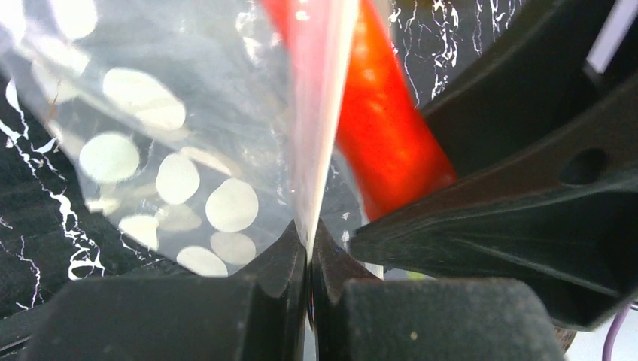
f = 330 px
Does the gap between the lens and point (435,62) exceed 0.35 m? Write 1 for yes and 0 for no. 1
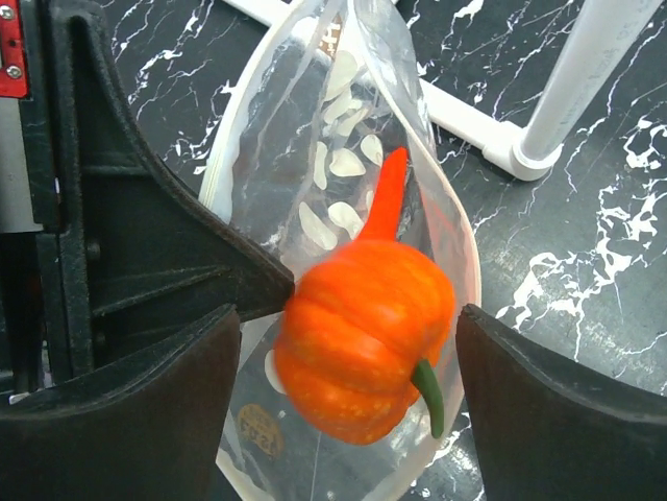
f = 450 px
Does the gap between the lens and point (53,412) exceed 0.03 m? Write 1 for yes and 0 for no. 1
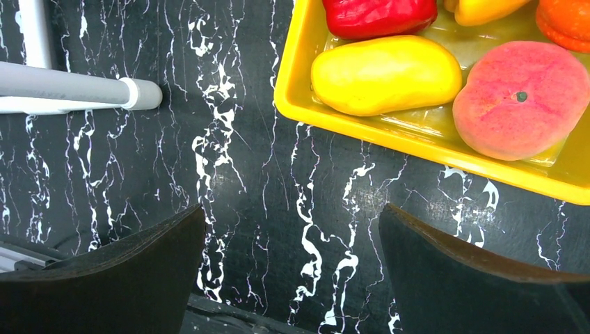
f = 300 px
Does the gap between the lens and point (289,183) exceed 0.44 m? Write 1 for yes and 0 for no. 0
